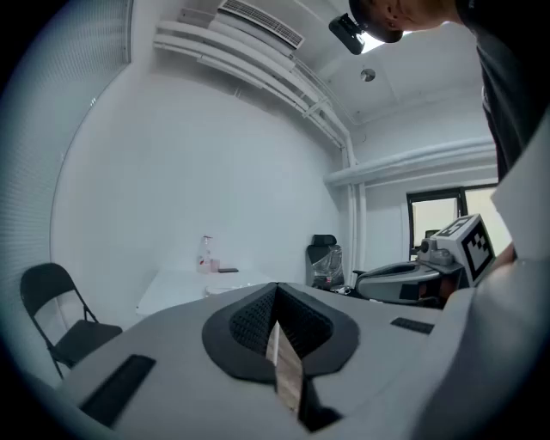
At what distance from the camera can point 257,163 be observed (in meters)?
1.33

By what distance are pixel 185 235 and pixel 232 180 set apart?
0.64 metres

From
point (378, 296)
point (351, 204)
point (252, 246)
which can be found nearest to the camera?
point (378, 296)

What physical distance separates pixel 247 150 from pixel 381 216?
6.871ft

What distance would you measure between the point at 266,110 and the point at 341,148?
1507 millimetres

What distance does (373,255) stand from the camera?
5.560ft

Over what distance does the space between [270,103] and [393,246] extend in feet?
9.01

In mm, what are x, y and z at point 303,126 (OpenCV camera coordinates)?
(480, -1594, 1905)

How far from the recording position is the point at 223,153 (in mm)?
1097

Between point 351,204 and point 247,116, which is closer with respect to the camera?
point 247,116

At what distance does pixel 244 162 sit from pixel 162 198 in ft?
2.66

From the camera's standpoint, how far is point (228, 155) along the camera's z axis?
3.702 feet

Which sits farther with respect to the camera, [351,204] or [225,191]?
[351,204]

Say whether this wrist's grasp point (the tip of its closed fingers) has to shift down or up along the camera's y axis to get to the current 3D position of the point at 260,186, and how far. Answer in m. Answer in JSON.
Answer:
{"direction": "up", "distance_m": 0.403}

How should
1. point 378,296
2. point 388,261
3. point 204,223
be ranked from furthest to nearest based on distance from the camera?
1. point 388,261
2. point 204,223
3. point 378,296

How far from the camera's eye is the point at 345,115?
183.1cm

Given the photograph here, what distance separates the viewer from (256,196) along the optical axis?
130.1 centimetres

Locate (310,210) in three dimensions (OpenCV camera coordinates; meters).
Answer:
(0.505, -0.129, 1.825)

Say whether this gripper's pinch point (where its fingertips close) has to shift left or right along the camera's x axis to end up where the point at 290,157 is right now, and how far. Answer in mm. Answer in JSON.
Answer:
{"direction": "right", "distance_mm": 199}

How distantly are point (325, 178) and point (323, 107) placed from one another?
1.10 m

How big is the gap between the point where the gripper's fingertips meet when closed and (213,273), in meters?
1.04

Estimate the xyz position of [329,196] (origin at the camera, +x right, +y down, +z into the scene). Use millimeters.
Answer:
(960, -421, 2189)

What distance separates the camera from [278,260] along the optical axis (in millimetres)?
1440

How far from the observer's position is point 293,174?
1655mm

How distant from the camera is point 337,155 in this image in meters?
2.29

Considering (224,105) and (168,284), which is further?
(224,105)

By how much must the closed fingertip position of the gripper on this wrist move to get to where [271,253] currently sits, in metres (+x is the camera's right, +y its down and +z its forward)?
(-0.048, 0.319, 1.276)
